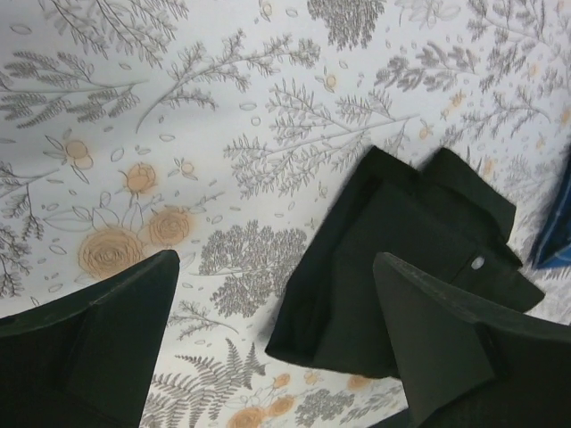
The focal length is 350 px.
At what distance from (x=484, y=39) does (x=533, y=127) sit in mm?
134

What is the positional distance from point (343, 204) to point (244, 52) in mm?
139

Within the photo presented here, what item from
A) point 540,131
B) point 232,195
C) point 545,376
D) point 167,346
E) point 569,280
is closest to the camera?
point 545,376

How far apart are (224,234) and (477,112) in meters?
0.257

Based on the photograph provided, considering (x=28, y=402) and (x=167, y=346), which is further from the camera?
(x=167, y=346)

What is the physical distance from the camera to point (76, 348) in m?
0.076

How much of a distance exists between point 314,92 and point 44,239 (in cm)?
19.8

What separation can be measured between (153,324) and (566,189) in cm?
50.2

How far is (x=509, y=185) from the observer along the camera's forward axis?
0.388 meters

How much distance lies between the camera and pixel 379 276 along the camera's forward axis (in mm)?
144

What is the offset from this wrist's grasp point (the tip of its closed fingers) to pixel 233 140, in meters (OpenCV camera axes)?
(-0.029, -0.069, 0.085)

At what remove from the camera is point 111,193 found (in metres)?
0.215

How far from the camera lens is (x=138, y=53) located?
0.191 m

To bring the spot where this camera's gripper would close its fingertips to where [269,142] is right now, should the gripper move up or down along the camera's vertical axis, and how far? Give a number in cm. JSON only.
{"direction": "up", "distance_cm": 7.1}

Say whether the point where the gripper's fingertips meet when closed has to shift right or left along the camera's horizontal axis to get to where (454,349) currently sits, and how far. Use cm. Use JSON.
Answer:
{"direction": "right", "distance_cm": 4.3}

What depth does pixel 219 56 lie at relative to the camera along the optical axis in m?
0.209

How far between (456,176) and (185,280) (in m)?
0.245

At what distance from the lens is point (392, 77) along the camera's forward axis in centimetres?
26.6

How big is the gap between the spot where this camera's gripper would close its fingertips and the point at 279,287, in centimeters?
16.0

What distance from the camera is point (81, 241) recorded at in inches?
8.60

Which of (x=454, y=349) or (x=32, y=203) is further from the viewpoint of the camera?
(x=32, y=203)

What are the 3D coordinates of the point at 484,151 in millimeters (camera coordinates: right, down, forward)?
(206, -66, 346)

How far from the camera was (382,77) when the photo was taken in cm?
26.2

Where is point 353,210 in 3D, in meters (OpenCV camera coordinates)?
(0.061, -0.005, 0.286)

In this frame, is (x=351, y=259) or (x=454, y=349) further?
(x=351, y=259)

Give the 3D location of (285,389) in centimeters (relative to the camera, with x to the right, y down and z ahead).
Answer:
(0.7, 18.0, 36.4)

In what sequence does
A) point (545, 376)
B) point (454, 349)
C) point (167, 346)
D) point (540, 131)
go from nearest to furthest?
point (545, 376) < point (454, 349) < point (167, 346) < point (540, 131)
